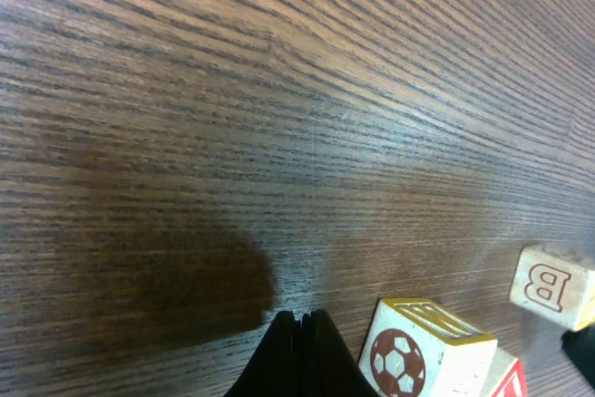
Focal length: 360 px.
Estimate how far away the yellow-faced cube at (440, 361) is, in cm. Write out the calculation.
Physical size ≈ 3.9 cm
Edge pixels: (368, 337), (485, 376)
Apparent size = sqrt((485 - 368)^2 + (376 - 337)^2) = 123 px
Distance = focal length * physical size / apparent size = 360 * 3.9 / 123 = 11.4 cm
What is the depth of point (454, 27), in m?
0.11
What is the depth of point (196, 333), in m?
0.09
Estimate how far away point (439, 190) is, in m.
0.13
